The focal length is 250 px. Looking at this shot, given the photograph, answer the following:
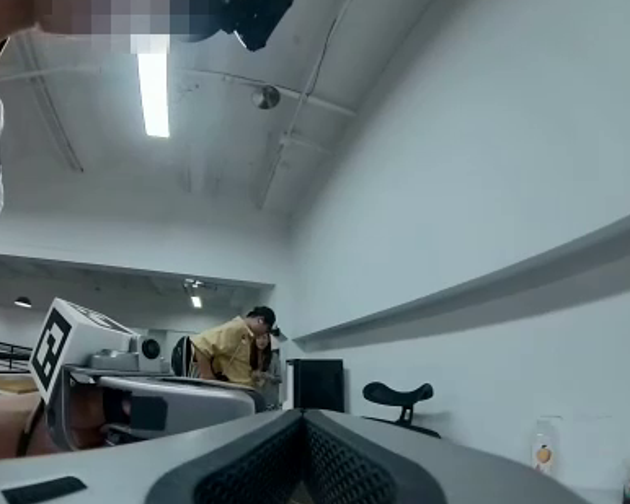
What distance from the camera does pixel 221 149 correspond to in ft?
7.82

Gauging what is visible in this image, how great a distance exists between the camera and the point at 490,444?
0.65 m

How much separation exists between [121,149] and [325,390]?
311.6 centimetres

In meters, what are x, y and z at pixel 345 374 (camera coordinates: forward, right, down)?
(1.701, 0.234, 0.916)

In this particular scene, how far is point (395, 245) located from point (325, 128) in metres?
1.36

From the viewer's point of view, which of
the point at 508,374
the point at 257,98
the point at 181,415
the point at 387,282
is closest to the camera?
the point at 181,415

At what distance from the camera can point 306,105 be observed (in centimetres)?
186.1

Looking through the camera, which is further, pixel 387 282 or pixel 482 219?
pixel 387 282

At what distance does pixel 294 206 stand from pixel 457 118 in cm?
229.3

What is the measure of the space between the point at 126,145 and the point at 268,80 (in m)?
1.71

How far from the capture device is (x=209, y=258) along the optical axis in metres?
2.65

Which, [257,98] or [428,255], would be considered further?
[257,98]

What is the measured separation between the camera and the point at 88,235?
2.22 meters

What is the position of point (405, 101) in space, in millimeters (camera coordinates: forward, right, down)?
(1310, 512, -873)

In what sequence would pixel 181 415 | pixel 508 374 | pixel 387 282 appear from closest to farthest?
pixel 181 415, pixel 508 374, pixel 387 282

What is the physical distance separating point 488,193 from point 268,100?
1.45 meters

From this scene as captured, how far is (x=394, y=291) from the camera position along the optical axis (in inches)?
46.60

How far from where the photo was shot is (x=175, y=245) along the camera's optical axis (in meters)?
2.56

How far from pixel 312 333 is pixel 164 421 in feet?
6.65

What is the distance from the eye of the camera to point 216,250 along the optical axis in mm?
2708

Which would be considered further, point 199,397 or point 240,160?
point 240,160

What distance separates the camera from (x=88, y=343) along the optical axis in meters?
0.13

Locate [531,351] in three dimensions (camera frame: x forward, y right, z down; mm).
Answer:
(642, 746, 308)
